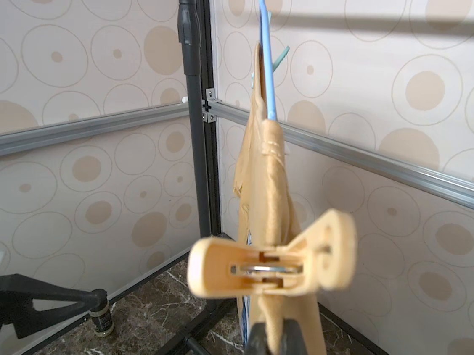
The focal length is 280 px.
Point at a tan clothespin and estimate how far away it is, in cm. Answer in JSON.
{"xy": [232, 269], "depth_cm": 8.1}
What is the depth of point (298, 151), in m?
0.67
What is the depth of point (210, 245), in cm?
7.2
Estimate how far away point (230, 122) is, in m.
0.80
